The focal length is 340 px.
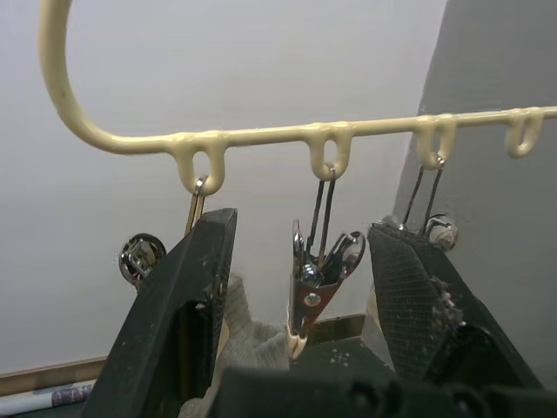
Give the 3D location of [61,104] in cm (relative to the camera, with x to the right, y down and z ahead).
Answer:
(-7.6, -3.6, 11.7)

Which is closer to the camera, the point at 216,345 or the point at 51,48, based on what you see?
the point at 216,345

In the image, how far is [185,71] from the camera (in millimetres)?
631

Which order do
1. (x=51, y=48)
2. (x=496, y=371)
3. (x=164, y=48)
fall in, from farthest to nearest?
(x=164, y=48), (x=51, y=48), (x=496, y=371)

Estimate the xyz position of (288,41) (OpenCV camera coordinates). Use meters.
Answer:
(0.018, -0.335, 0.680)

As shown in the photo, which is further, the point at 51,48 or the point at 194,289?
the point at 51,48

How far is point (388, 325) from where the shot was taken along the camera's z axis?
0.087 meters

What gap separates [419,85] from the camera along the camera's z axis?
83.8 centimetres

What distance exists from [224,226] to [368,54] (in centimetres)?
78.6

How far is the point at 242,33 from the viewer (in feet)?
2.108

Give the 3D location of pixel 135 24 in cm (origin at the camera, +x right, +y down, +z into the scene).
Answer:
(-24.4, -31.1, 57.2)

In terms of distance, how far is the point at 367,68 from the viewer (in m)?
0.769

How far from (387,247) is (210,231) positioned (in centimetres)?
5.0

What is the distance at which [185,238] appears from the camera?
0.082 metres

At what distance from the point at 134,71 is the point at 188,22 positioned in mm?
130

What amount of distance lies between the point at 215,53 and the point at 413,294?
0.659 metres

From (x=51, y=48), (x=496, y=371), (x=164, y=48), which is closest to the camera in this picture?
(x=496, y=371)

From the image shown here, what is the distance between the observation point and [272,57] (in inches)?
26.80

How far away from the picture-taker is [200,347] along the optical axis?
0.221ft

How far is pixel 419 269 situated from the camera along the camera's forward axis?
76 mm

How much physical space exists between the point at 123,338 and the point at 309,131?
0.264 ft

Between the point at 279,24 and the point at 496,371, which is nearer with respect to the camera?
the point at 496,371

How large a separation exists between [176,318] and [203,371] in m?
0.015
